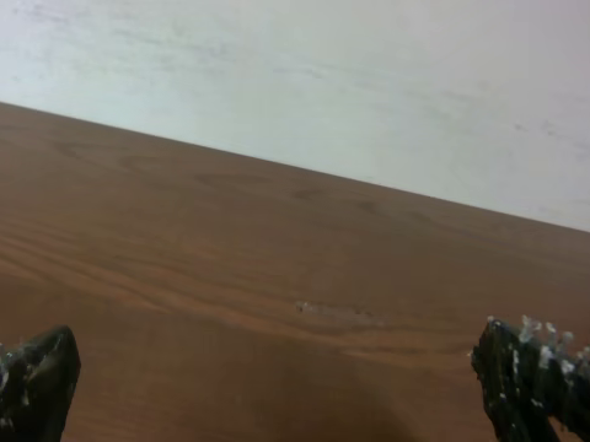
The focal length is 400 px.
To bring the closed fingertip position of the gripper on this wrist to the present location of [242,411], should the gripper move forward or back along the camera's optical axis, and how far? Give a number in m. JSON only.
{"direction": "forward", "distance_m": 0.166}

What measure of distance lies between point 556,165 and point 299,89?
38.3cm

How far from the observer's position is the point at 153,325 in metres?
0.302

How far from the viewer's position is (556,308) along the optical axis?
43.6cm

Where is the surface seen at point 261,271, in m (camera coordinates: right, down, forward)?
(-0.033, 0.049, 0.386)

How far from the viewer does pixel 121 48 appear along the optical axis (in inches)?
21.79

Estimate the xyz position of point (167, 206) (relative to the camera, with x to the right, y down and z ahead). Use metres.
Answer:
(-0.145, -0.016, 0.446)

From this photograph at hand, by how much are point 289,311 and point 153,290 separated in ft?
0.389

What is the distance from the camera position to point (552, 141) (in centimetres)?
57.5

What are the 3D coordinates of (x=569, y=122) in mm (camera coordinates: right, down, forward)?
(371, -134, 560)

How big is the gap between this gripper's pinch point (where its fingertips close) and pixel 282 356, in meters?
0.222

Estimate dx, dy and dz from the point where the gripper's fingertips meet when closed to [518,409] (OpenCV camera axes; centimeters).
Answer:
(4.9, 0.1, -1.7)

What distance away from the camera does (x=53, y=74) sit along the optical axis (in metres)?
0.578

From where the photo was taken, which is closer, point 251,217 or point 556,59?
point 251,217

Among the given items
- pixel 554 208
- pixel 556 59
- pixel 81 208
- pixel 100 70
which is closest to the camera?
pixel 81 208

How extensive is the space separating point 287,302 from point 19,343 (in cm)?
20.7

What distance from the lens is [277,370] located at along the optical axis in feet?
0.962

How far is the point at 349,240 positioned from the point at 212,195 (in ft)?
0.575

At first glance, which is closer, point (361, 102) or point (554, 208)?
point (361, 102)

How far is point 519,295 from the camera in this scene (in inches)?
17.48

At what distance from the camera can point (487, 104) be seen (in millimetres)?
557

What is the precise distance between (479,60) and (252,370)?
48.1cm

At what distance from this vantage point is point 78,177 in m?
0.460

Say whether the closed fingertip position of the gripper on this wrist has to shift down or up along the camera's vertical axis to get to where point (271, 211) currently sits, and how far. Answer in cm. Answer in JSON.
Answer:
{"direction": "up", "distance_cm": 4.6}

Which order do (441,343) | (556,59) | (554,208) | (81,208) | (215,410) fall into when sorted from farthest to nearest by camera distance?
(554,208) > (556,59) > (81,208) > (441,343) > (215,410)

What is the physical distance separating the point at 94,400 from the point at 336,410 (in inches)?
6.27

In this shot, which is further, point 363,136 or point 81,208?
point 363,136
